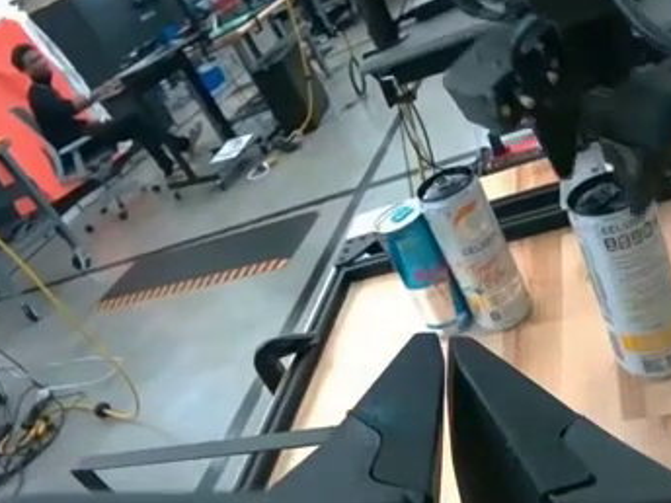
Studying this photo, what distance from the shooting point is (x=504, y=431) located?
0.069m

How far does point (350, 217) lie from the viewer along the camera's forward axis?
301.4 centimetres

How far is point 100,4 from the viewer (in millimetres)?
3939

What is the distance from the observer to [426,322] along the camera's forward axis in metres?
0.636

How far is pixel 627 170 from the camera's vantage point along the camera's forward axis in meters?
0.352

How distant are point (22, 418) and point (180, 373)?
863 millimetres

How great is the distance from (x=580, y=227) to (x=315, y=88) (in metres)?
4.387

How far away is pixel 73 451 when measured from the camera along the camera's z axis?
2513 mm

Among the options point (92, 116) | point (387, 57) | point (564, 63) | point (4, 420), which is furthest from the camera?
point (92, 116)

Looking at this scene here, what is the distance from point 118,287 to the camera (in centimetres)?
375.9

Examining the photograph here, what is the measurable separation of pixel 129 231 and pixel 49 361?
4.599 ft

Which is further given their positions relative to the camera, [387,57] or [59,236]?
[59,236]

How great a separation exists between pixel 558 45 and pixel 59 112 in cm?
460.1

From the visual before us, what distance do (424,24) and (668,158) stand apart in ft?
2.904

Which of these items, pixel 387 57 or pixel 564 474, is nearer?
pixel 564 474

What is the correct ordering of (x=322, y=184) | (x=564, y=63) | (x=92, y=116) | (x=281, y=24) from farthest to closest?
(x=281, y=24), (x=92, y=116), (x=322, y=184), (x=564, y=63)

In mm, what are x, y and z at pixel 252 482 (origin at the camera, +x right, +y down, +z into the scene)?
(-74, 210, 581)

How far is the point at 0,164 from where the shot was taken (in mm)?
4375

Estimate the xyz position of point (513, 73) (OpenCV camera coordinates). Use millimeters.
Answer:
(93, -93, 322)

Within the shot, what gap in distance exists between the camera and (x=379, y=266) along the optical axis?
0.787 meters

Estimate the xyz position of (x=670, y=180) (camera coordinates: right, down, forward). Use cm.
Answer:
(34.6, -7.4, 62.4)

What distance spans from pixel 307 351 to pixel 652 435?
0.375 metres

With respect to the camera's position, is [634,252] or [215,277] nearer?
[634,252]
